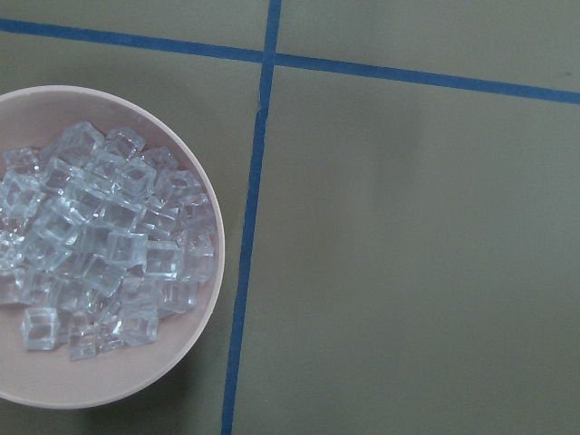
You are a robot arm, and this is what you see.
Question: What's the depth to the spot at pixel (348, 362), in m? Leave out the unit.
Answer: 0.372

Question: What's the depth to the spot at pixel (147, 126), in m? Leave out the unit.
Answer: 0.281

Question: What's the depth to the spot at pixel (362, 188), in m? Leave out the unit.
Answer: 0.366

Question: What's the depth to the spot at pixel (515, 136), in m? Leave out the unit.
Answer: 0.370

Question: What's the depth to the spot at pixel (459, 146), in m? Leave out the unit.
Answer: 0.368

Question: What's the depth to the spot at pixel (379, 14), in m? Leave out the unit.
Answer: 0.360

